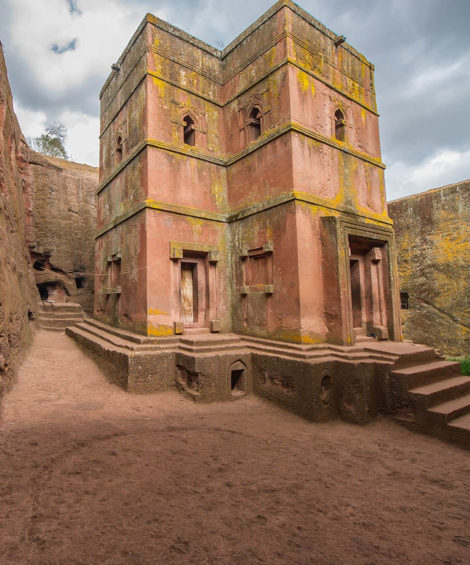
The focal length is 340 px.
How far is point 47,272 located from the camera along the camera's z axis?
11859 mm

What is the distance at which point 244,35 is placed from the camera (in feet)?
27.1

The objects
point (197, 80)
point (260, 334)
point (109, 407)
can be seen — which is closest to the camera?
point (109, 407)

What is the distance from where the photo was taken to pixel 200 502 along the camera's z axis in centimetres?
307

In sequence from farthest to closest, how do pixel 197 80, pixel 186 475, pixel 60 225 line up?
pixel 60 225 > pixel 197 80 > pixel 186 475

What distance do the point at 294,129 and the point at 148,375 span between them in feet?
18.3

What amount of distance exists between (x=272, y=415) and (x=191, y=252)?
3911mm

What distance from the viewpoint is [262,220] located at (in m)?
7.24

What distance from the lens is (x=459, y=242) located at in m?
10.0

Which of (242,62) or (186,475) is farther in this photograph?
(242,62)

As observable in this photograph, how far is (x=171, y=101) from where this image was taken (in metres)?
7.96

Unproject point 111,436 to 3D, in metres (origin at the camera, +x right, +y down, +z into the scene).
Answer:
(-1.55, 1.93, 4.23)

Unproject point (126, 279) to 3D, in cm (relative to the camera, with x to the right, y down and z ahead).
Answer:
(-253, -8, 785)

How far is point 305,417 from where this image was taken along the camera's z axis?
558cm

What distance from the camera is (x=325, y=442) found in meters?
4.75

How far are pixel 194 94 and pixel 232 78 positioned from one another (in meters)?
1.15

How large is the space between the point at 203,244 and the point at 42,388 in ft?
13.9

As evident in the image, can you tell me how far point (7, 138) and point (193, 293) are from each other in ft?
20.9

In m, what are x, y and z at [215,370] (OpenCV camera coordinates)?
(-0.35, 1.60, 6.10)

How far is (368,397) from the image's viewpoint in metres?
5.55

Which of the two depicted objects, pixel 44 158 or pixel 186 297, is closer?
pixel 186 297

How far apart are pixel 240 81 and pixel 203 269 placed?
15.8 feet

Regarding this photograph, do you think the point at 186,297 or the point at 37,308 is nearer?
the point at 186,297
